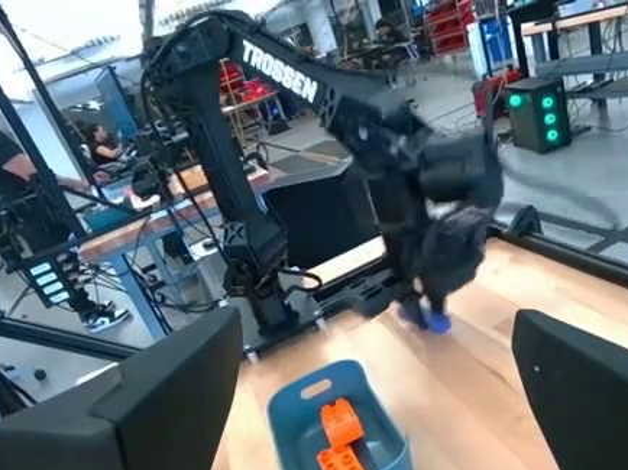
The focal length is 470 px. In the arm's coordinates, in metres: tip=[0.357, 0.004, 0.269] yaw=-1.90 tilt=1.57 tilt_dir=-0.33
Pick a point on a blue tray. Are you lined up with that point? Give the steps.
Blue tray: pixel (337, 382)
Going straight down, the gripper lands: below the picture
Gap right in the picture ≈ -0.091 m
Gap up in the picture ≈ 0.308 m
Picture right, in the arm's axes = (cos(yaw), sin(yaw)) = (cos(-1.90), sin(-1.90)) = (-0.323, -0.946)
Picture up, in the arm's axes = (-sin(yaw), cos(yaw)) = (0.946, -0.323)
Move = gap right * picture right + gap up * picture up = -0.091 * (-0.323, -0.946) + 0.308 * (0.946, -0.323) = (0.321, -0.013) m
New position = tip + move = (0.357, 0.004) + (0.321, -0.013) = (0.678, -0.009) m
Length of the move = sqrt(0.321^2 + (-0.013)^2) = 0.321 m
Lined up (within 0.02 m)? 0.321 >= 0.02, so no
